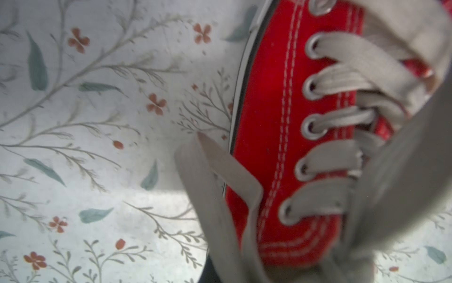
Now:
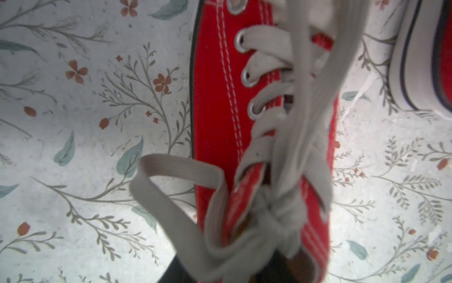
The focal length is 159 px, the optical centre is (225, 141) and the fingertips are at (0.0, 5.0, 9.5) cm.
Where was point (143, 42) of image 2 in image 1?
[217, 67]
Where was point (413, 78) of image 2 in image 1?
out of view
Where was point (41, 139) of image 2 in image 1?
[128, 168]
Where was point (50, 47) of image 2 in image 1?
[131, 84]
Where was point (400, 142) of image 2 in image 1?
out of view
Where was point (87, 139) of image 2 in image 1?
[169, 166]
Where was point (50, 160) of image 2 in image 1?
[137, 186]
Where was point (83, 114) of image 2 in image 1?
[164, 142]
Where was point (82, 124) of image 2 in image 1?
[163, 152]
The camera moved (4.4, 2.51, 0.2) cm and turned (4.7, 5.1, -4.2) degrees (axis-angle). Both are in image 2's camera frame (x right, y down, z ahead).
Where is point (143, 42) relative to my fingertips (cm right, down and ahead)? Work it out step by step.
Same point in image 1: (217, 67)
Lens distortion: small
Without the rotation = (217, 67) rotated by (-4.7, -5.1, 4.2) degrees = (208, 81)
Parallax in x = 208 − 143 = 65 px
Pixels from centre = 208 − 225 = -17 px
Depth = (focal length × move right − pixels from centre × move ahead) ÷ parallax = (159 × 4.4 − (-17) × 0.2) ÷ 65 = (699.6 − (-3.4)) ÷ 65 = 703 ÷ 65 = 10.8 cm
Right of the camera ≈ -5.6 cm
Down from the camera ≈ -6.3 cm
From the fingertips = (right, down, depth) − fingertips = (-5.6, -6.3, 10.8) − (0.0, 5.0, 9.5) = (-5.6, -11.3, 1.3) cm
If I closed now, would that point be between the fingertips? no
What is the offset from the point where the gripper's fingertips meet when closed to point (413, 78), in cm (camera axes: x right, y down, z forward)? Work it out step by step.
Same point in image 1: out of view, so can't triangulate
Estimated depth ≈ 10.5 cm
Right of the camera ≈ 12.5 cm
Down from the camera ≈ -3.9 cm
From the fingertips = (right, down, depth) − fingertips = (12.5, -3.9, 10.5) − (0.0, 5.0, 9.5) = (12.5, -8.9, 1.0) cm
If I closed now, would that point be between the fingertips? no
